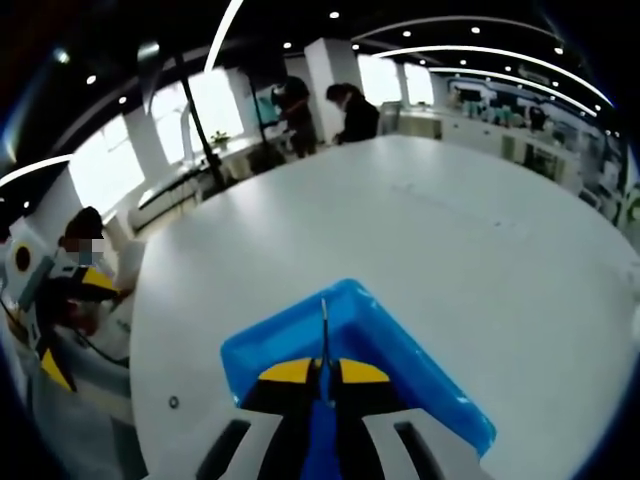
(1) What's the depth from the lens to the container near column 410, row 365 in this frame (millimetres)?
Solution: About 125 millimeters from the camera.
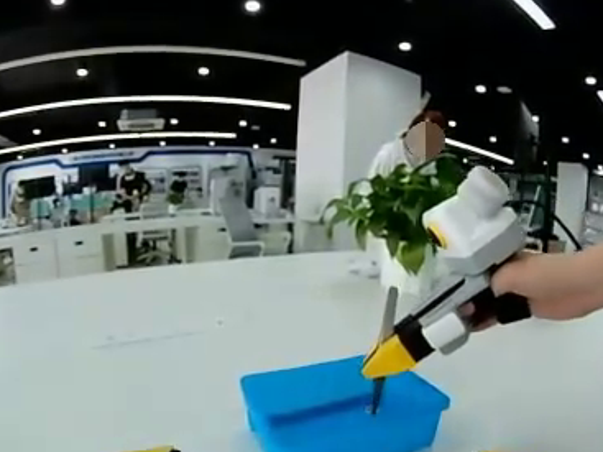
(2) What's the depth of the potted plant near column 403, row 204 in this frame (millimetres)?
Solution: About 705 millimeters from the camera.
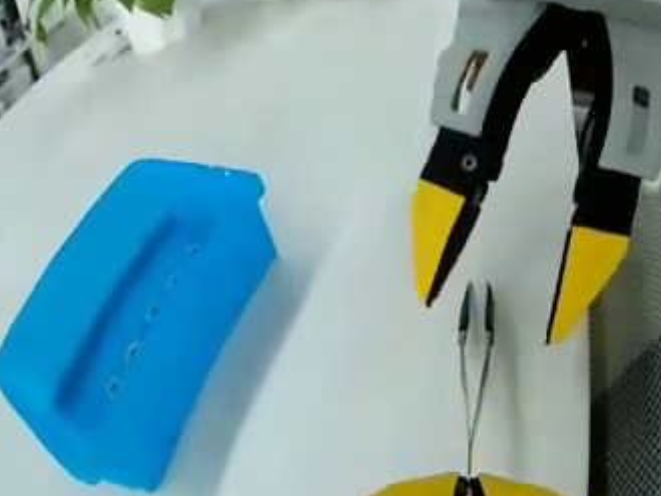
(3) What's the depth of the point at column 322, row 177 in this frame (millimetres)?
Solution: About 292 millimeters from the camera.
